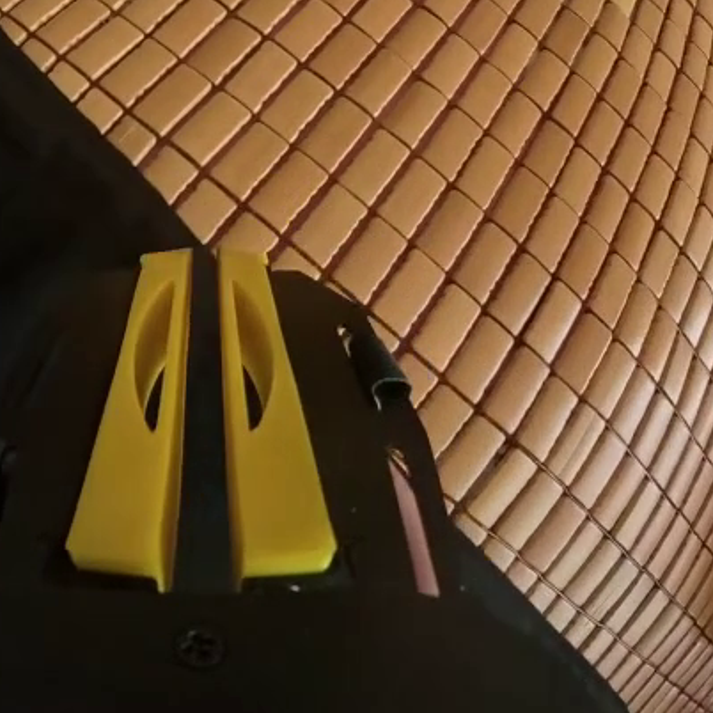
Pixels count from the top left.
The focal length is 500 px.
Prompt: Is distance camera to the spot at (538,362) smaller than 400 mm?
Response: Yep

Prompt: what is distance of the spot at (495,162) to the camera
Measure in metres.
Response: 0.251 m

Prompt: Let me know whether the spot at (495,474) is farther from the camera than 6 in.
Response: Yep

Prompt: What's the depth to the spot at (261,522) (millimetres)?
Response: 68 mm

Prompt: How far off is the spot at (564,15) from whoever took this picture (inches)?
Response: 10.5 in

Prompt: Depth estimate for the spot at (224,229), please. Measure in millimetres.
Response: 213 mm

